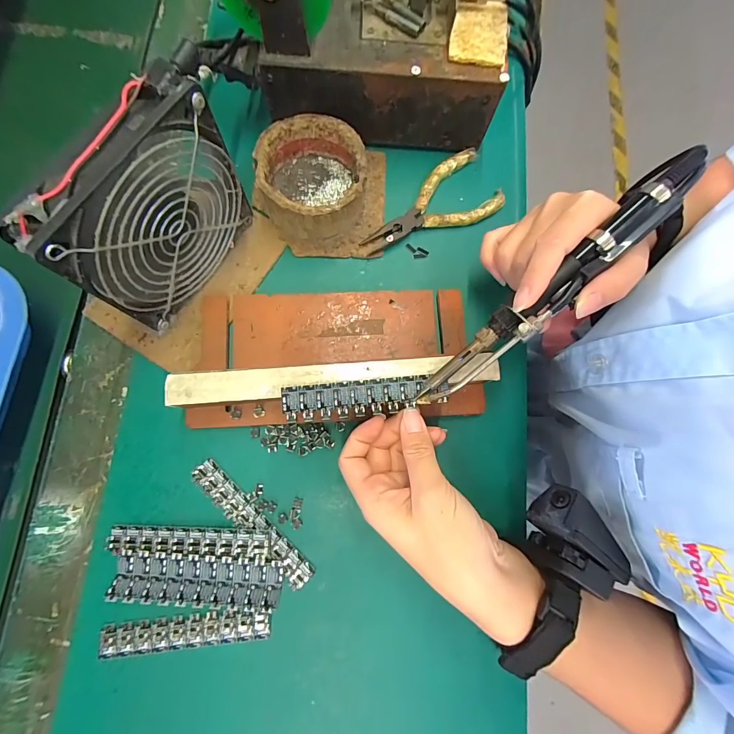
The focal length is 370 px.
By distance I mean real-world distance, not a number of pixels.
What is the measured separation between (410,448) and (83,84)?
0.432 meters

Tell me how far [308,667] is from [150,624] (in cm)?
10.9

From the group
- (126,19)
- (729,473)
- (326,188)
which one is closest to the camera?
(729,473)

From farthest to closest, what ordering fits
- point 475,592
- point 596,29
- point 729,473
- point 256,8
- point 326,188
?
point 596,29
point 326,188
point 256,8
point 475,592
point 729,473

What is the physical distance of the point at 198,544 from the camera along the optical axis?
0.816 feet

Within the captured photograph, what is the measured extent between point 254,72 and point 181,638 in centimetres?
40.1

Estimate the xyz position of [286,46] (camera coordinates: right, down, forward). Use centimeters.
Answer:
(-5.6, -22.0, 25.3)

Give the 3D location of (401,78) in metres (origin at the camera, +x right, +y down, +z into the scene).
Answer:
(0.024, -0.207, 0.264)

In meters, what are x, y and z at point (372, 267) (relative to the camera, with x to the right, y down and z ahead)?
(0.005, -0.082, 0.303)

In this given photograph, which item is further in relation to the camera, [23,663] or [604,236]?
[23,663]

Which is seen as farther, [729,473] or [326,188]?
[326,188]

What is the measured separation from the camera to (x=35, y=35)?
13.49 inches

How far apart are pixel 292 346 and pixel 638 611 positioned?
29.5 cm

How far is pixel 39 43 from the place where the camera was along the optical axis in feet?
1.120

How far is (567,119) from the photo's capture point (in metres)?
1.504

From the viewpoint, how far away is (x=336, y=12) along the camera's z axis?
0.270m

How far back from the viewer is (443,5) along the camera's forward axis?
0.865ft

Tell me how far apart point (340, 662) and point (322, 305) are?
25.0cm

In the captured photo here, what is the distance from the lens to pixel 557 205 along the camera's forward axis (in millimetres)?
232

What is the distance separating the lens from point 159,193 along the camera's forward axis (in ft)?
0.665

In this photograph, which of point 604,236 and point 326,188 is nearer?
point 604,236

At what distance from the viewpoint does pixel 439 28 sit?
265 mm
